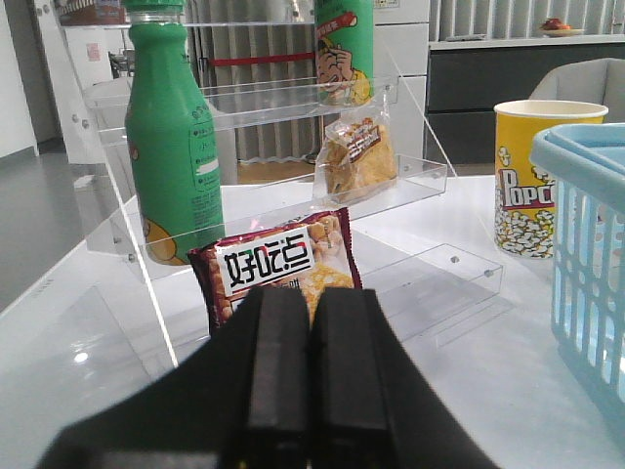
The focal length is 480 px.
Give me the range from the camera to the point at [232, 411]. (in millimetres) 69
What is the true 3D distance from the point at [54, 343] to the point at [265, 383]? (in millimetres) 466
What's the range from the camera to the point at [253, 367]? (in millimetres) 82
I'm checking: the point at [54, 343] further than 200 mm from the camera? Yes
